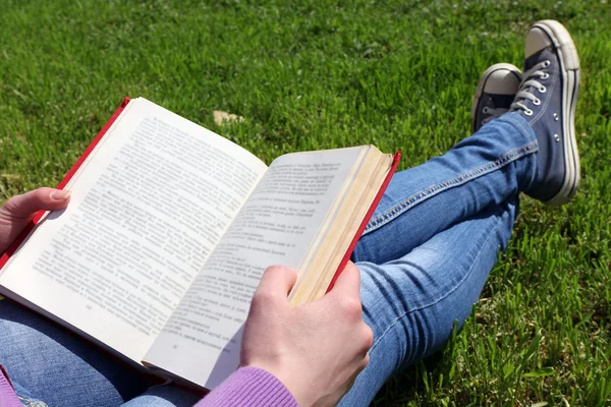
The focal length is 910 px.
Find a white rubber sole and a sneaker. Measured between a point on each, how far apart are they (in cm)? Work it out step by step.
White rubber sole: at (567, 107), depth: about 105.5 cm
Sneaker: at (552, 109), depth: about 102.7 cm
Difference in the image plane: about 2.6 cm
Depth difference = 105.5 - 102.7 = 2.8 cm
Straight-line distance = sqrt(difference in the image plane^2 + depth difference^2) = sqrt(2.6^2 + 2.8^2) = 3.8 cm
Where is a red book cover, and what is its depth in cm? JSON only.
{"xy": [366, 219], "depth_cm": 70.8}
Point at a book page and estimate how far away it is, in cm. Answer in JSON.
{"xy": [246, 259], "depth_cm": 72.2}
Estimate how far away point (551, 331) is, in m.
0.874
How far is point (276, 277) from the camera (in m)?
0.658
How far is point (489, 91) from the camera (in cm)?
112.7
